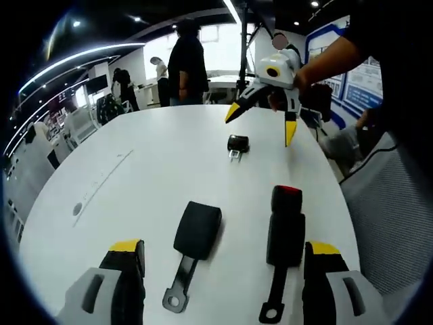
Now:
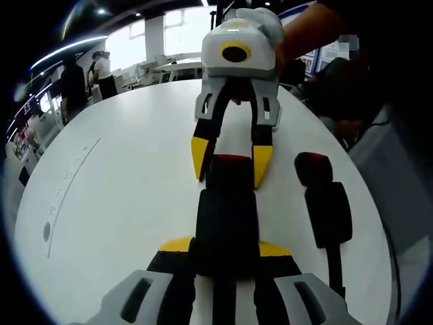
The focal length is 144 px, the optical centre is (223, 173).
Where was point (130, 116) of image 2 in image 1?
[161, 133]
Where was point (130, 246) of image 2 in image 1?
[143, 225]
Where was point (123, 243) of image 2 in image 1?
[139, 222]
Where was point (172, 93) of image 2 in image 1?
[199, 116]
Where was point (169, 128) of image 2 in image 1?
[189, 150]
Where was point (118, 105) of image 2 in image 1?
[152, 120]
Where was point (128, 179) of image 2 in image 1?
[152, 183]
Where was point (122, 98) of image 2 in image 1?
[156, 113]
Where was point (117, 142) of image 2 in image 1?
[148, 154]
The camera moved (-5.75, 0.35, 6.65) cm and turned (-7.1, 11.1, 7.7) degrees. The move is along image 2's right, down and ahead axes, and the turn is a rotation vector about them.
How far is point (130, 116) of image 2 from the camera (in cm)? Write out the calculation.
In image 1: (161, 133)
Lens distortion: too large to triangulate
Estimated depth ≈ 30.6 cm
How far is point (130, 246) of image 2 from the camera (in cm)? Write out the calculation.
In image 1: (143, 225)
Lens distortion: too large to triangulate
Estimated depth ≈ 11.4 cm
